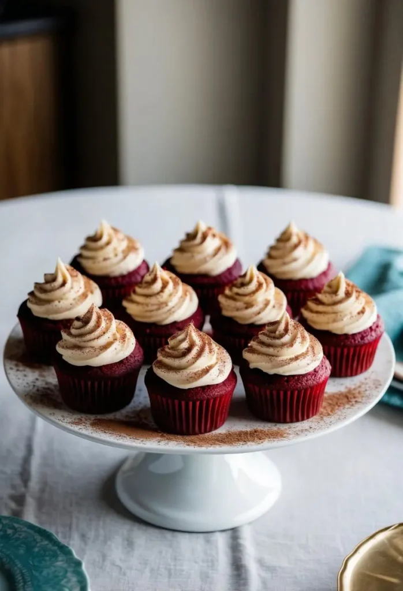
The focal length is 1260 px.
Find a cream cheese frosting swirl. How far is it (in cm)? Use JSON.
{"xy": [192, 360], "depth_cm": 95.4}
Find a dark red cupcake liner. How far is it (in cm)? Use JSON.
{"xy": [190, 404], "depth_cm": 93.8}
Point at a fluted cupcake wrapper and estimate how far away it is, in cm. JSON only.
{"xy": [284, 402], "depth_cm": 95.2}
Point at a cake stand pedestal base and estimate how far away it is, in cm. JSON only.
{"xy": [198, 489], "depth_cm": 100.1}
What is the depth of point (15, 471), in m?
1.038
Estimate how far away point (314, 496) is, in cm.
101.8
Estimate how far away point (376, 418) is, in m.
1.110
